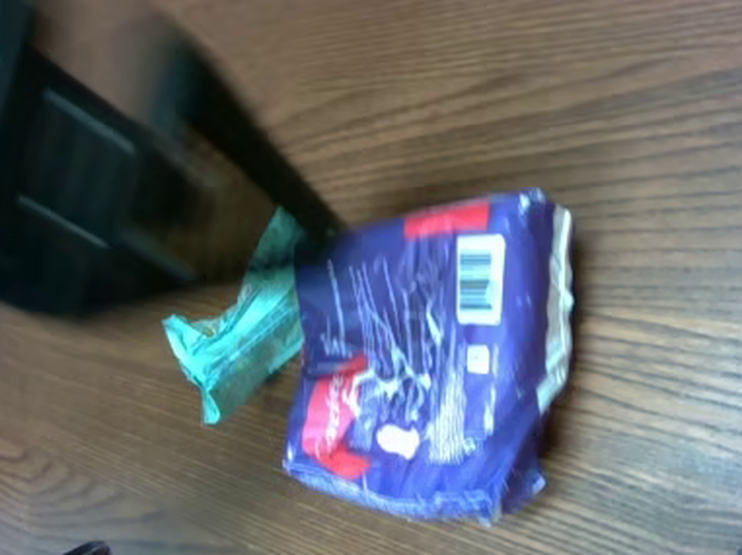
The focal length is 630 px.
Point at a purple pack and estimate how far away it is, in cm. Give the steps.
Location: (435, 295)
Edge pixels: (420, 517), (439, 208)
Size in pixels = √((439 − 420)² + (517 − 208)²) = 310 px
Physical size ≈ 12.7 cm
Depth = focal length × physical size / size in pixels = 630 × 12.7 / 310 = 25.8 cm
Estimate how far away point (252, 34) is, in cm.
45.1
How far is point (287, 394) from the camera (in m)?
0.376
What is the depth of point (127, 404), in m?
0.454
